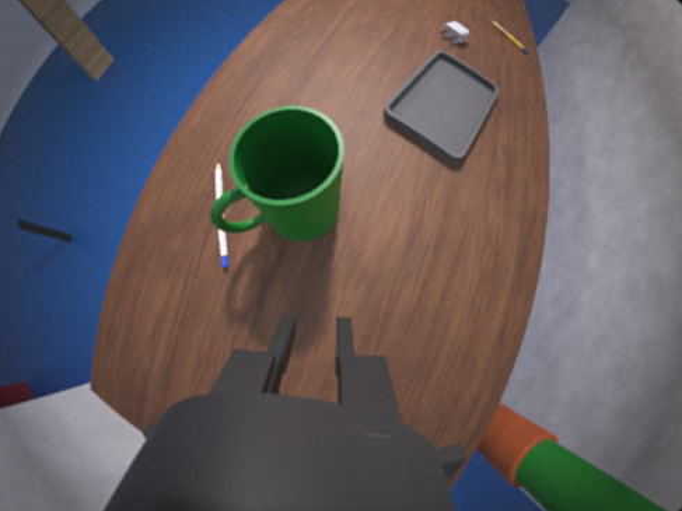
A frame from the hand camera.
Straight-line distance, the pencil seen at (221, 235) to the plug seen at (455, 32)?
46.1 cm
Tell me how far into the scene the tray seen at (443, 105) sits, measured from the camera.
28.9 cm
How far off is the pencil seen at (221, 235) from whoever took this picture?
25.3 cm
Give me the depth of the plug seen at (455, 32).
29.6 cm
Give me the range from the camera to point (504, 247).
26.8 cm
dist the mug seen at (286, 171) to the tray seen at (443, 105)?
21.9 cm
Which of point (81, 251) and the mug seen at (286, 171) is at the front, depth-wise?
the mug seen at (286, 171)
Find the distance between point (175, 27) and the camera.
106.0 cm
